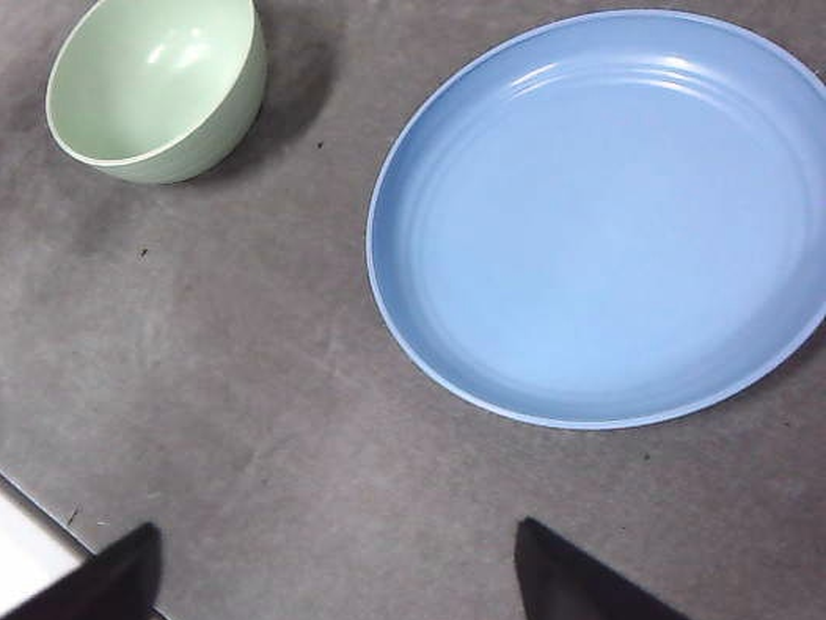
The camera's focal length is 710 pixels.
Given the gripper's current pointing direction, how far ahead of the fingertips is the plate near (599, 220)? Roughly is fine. 23 centimetres
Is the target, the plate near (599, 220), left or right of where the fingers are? right
